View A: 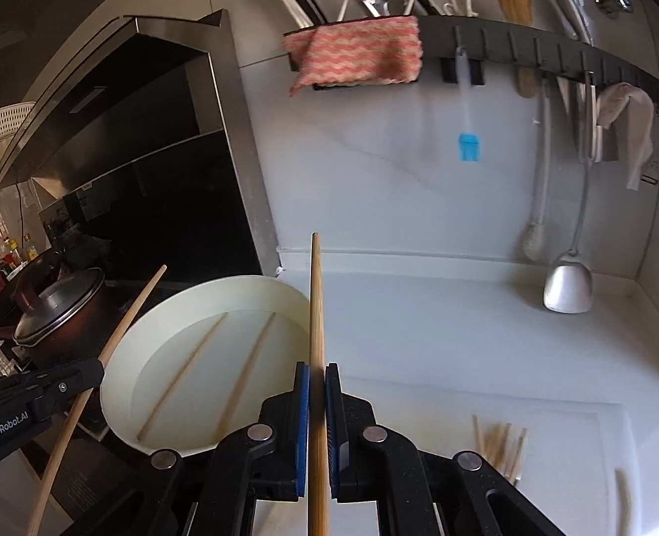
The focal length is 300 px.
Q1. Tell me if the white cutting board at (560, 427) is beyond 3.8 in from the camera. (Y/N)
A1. Y

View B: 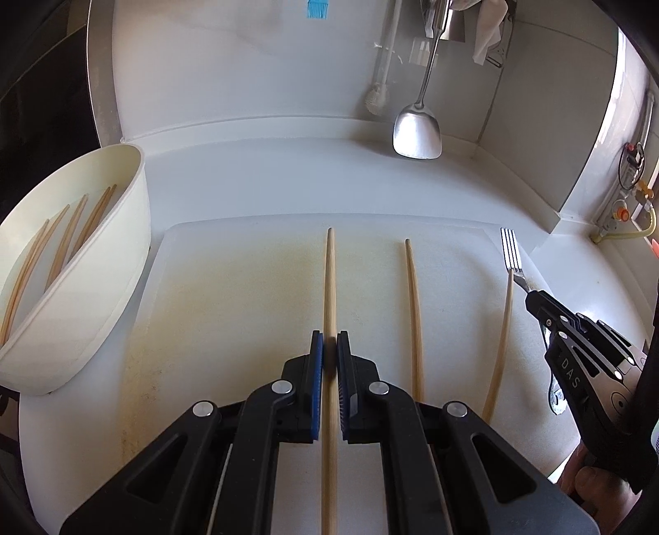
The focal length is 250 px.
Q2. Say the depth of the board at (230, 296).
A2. about 6.3 in

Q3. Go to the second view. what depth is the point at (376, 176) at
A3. about 12.4 in

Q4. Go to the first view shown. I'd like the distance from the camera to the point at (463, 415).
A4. about 10.5 in

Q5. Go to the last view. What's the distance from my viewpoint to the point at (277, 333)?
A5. about 5.8 in

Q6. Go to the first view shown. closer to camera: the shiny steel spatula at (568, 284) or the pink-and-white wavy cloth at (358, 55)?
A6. the pink-and-white wavy cloth

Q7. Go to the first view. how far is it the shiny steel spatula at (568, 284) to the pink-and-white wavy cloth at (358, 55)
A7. about 16.8 in

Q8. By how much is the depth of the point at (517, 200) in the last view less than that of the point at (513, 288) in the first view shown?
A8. 3.0 in

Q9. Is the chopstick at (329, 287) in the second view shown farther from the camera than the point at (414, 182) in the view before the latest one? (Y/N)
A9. N

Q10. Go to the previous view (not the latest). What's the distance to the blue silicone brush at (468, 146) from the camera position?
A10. about 13.6 in

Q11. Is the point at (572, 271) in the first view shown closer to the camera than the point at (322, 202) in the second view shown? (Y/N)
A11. N

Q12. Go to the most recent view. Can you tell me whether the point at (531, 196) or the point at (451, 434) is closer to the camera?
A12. the point at (451, 434)

